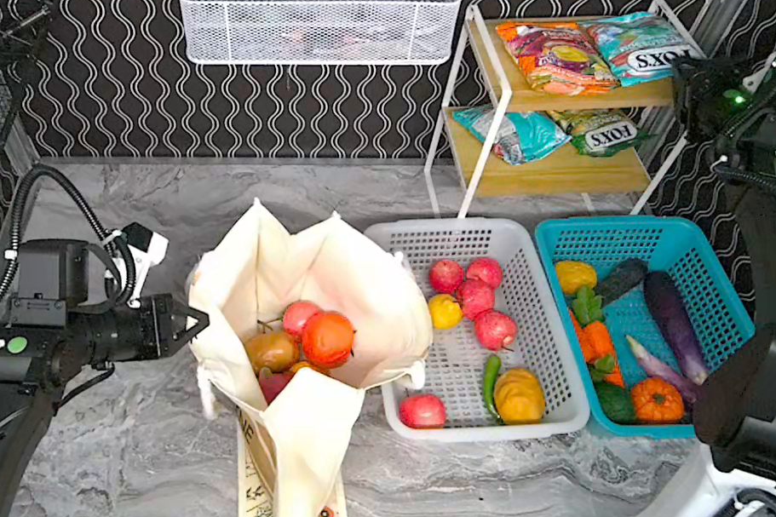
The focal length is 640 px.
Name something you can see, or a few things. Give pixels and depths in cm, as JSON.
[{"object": "dark green cucumber", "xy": [617, 280], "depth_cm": 102.1}, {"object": "teal snack bag", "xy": [514, 138], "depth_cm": 101.0}, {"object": "orange candy bag", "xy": [560, 58], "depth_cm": 83.2}]
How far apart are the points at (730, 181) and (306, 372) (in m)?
0.466
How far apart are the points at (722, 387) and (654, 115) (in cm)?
77.5
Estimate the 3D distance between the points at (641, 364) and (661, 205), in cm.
38.8
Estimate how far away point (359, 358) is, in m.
0.889
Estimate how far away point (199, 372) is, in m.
0.678
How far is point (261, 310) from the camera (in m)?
0.994
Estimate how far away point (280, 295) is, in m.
0.925
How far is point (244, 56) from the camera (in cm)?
93.0
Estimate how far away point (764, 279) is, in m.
0.551
